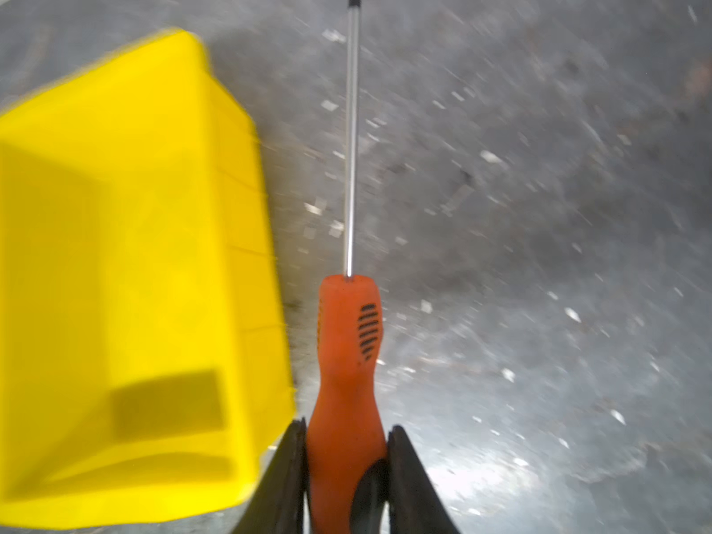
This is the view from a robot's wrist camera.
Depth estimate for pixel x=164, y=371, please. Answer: 23.3 cm.
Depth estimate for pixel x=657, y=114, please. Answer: 18.3 cm.
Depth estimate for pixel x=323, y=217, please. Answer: 22.4 cm.
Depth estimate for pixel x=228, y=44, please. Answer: 25.8 cm.
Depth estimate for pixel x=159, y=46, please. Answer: 17.3 cm.
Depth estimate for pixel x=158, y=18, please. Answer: 27.9 cm.
